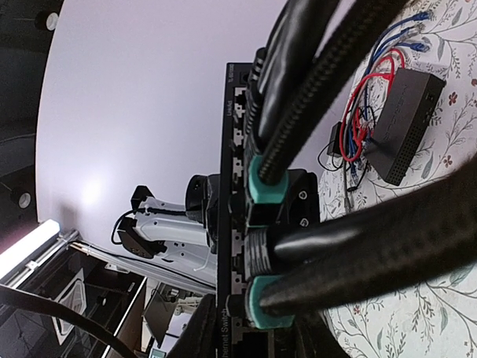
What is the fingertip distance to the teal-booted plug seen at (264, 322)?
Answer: 3.9 cm
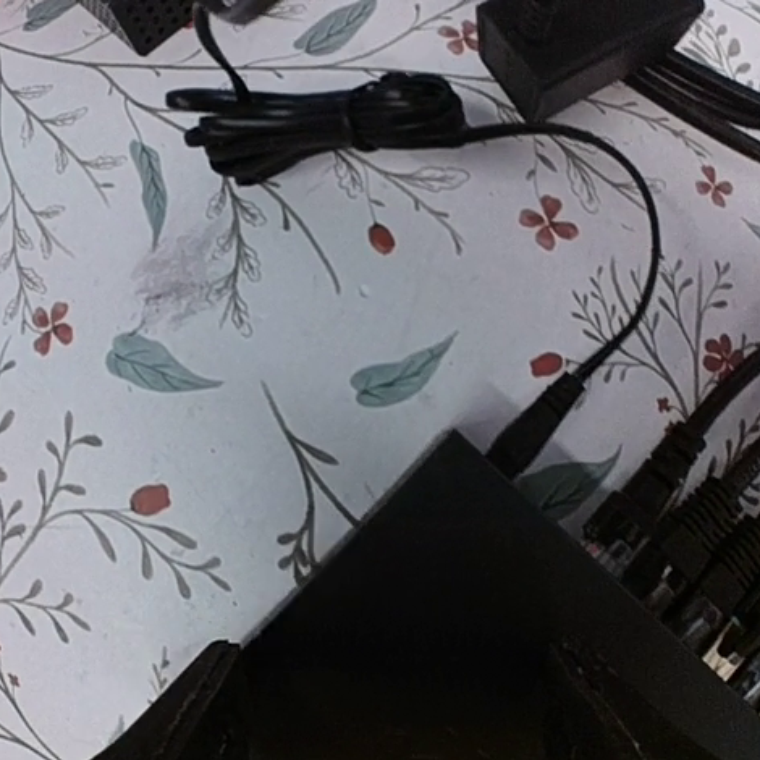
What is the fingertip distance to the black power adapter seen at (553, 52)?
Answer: 12.7 cm
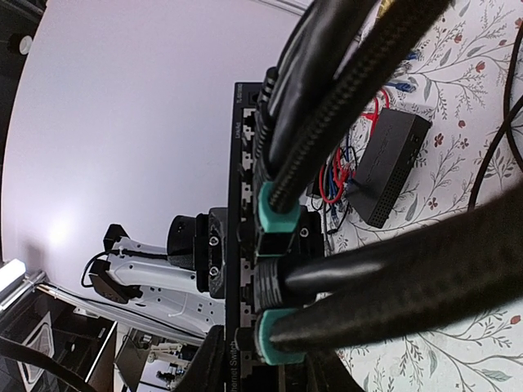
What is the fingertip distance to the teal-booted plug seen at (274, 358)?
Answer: 4.3 cm
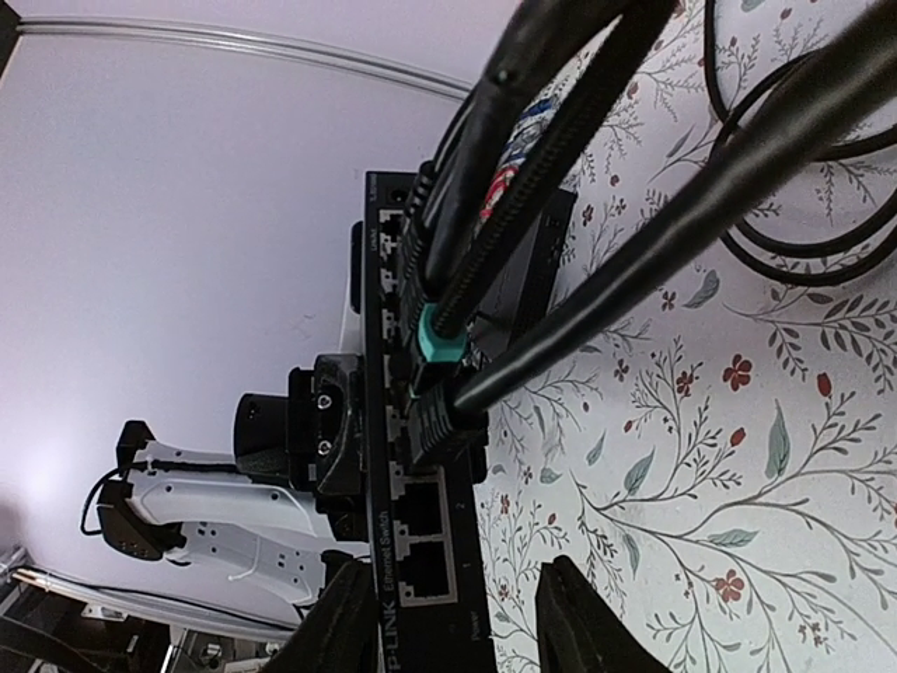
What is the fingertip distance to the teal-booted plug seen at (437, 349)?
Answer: 4.9 cm
